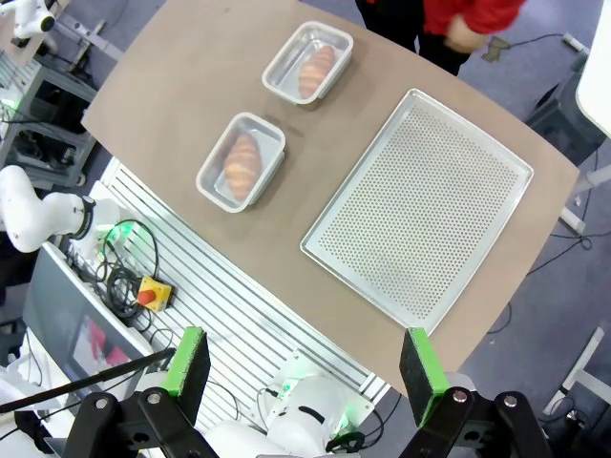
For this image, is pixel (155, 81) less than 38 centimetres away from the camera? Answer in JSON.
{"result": false}

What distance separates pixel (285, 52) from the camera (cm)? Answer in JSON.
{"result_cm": 67.6}

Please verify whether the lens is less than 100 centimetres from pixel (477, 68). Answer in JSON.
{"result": false}

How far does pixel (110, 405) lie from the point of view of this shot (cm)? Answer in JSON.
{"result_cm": 8.9}

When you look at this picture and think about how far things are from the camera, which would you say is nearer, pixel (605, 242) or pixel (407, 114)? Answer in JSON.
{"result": "pixel (407, 114)"}

